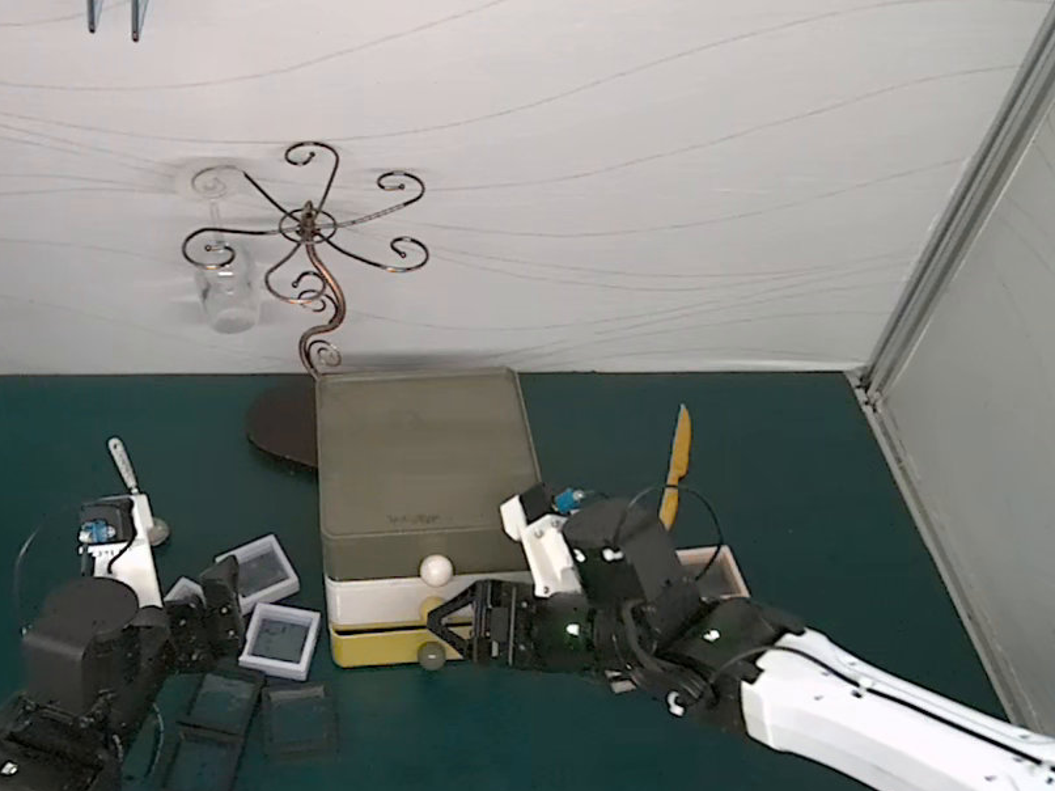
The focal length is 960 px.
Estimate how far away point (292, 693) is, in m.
0.948
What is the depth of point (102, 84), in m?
0.956
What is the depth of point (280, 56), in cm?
94.1
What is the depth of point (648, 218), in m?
1.093
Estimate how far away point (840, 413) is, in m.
1.220
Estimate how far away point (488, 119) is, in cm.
100.1
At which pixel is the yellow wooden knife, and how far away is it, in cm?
(682, 427), 119.0 cm
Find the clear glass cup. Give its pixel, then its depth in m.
(229, 308), 1.055 m
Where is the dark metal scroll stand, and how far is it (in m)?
(300, 275), 0.860 m
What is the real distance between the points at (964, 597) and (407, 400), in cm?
68.9
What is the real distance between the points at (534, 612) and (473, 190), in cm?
44.9
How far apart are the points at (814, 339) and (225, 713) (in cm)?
86.4
